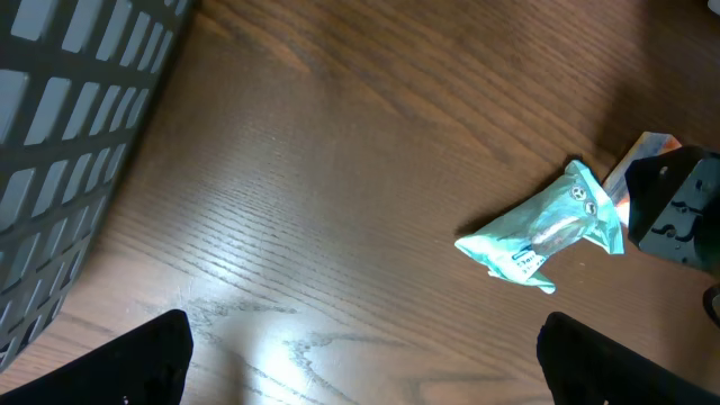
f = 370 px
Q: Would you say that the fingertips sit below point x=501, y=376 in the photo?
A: No.
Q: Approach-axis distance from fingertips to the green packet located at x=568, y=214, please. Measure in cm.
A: Looks like 17.9 cm.
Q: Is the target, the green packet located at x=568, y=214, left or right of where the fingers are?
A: Confirmed: right.
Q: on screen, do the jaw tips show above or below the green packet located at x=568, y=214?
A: The jaw tips appear below the green packet located at x=568, y=214 in the 2D image.
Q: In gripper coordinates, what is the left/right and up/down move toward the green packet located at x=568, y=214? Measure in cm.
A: You'd move 16.0 cm to the right and 5.9 cm down.
